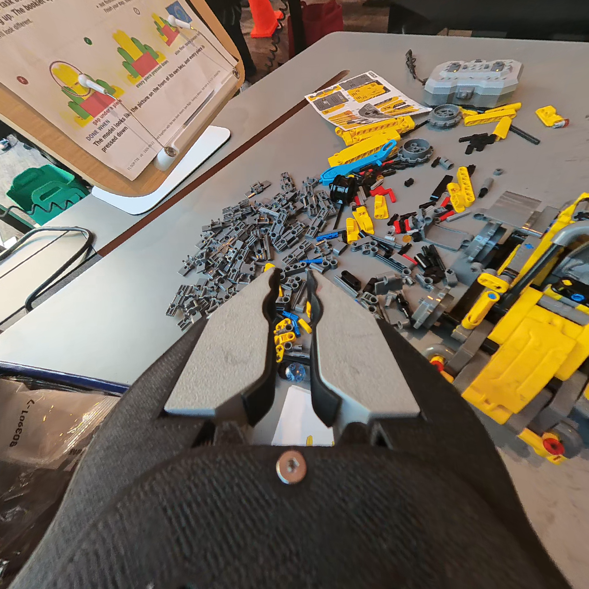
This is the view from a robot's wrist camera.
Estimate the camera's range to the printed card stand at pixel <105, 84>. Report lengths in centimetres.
~26.1 centimetres

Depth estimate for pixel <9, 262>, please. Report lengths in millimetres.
~374 millimetres

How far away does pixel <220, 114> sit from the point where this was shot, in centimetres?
~48.4 centimetres

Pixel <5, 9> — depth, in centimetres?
~21.2 centimetres

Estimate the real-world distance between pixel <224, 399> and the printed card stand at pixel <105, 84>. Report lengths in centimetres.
~36.5 centimetres

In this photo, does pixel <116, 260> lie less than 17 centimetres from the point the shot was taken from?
No

